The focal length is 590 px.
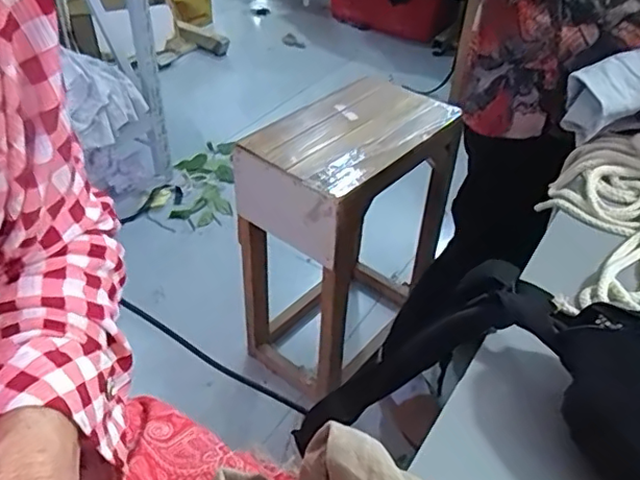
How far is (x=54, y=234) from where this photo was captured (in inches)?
11.93

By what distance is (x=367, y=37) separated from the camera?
9.091 feet

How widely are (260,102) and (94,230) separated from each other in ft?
7.399

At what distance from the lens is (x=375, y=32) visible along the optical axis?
273.8cm

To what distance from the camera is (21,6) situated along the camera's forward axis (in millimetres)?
224

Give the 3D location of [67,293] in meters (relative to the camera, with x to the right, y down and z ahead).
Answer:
(-0.128, 0.027, 0.299)

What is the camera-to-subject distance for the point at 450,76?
7.636ft

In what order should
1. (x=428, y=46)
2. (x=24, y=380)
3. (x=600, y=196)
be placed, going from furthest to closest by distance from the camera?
(x=428, y=46)
(x=600, y=196)
(x=24, y=380)

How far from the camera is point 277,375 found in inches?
51.69

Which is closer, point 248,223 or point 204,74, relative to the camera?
point 248,223

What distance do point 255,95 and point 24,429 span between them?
2.397 metres

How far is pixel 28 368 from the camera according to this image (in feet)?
0.853

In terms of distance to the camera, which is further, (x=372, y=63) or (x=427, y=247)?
(x=372, y=63)

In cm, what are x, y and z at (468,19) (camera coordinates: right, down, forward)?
(52.6, -78.0, 209.2)

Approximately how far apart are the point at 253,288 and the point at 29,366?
3.038 ft

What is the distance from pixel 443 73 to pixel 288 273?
4.311 ft

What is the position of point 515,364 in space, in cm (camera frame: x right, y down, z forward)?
(13.1, 8.4, 39.7)

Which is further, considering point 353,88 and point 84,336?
point 353,88

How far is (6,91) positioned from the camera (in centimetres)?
23.0

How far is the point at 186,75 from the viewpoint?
8.222ft

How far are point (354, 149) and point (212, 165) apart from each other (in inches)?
37.38

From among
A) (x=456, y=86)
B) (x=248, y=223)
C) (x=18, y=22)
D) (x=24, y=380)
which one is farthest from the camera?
(x=456, y=86)

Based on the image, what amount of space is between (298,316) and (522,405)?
996mm
